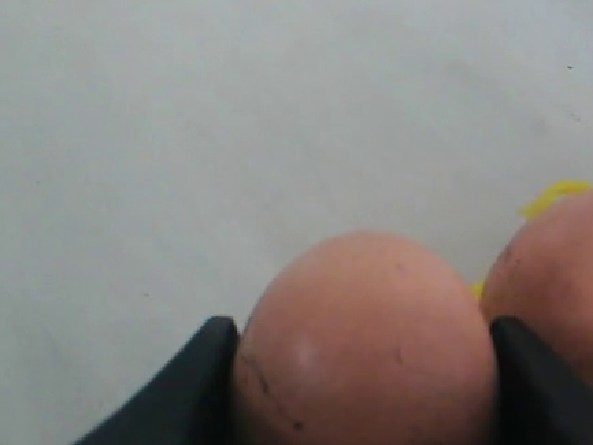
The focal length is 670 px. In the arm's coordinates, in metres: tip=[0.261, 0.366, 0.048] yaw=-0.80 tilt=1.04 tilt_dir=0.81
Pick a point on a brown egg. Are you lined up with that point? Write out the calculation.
Brown egg: pixel (364, 400)
Where the gripper would land if it went straight down: (366, 365)
Error right in the picture ≈ 0.002 m
Error up in the picture ≈ -0.017 m
Picture right, in the arm's axes = (cos(yaw), sin(yaw)) = (cos(-0.80), sin(-0.80)) = (0.697, -0.717)
Picture up, in the arm's axes = (-sin(yaw), cos(yaw)) = (0.717, 0.697)
Move = error right * picture right + error up * picture up = 0.002 * (0.697, -0.717) + (-0.017) * (0.717, 0.697) = (-0.011, -0.013) m
New position = tip + move = (0.261, 0.366) + (-0.011, -0.013) = (0.250, 0.353) m
Distance to move = sqrt((-0.011)^2 + (-0.013)^2) = 0.017 m
Lined up (within 0.02 m)? 0.017 < 0.02, so yes
